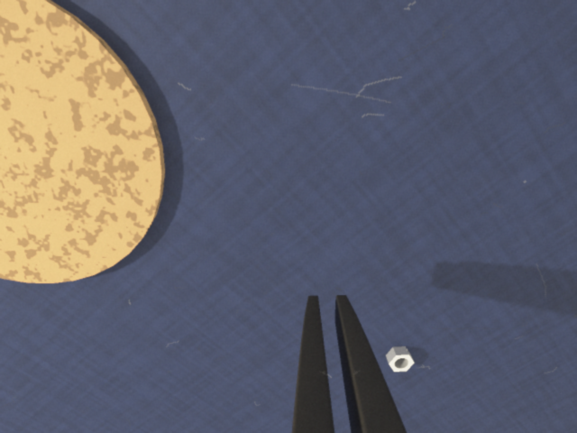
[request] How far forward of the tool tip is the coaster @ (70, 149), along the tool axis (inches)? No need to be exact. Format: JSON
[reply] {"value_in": 1}
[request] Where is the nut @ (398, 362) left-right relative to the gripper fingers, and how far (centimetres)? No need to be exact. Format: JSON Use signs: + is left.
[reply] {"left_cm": -4}
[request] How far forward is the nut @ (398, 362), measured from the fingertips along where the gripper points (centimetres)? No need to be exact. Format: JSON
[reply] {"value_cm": 3}
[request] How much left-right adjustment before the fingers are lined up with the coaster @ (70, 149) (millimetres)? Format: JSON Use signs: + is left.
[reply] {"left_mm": 81}
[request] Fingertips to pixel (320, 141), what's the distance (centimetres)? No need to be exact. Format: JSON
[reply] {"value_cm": 5}
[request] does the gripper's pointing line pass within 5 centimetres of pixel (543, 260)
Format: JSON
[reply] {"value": false}
